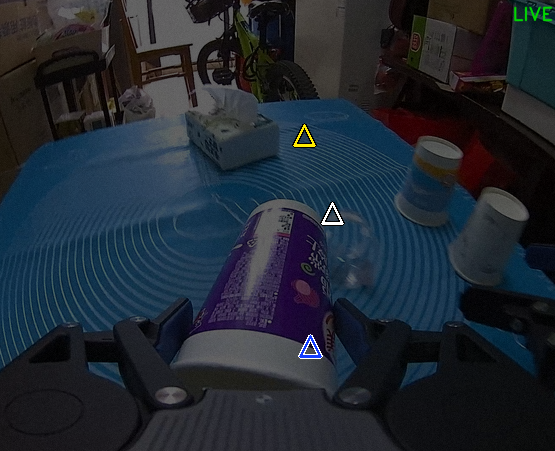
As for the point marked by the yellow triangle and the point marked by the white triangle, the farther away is the point marked by the yellow triangle.
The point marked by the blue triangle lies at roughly 10.0 centimetres from the camera.
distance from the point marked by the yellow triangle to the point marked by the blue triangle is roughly 43.6 centimetres
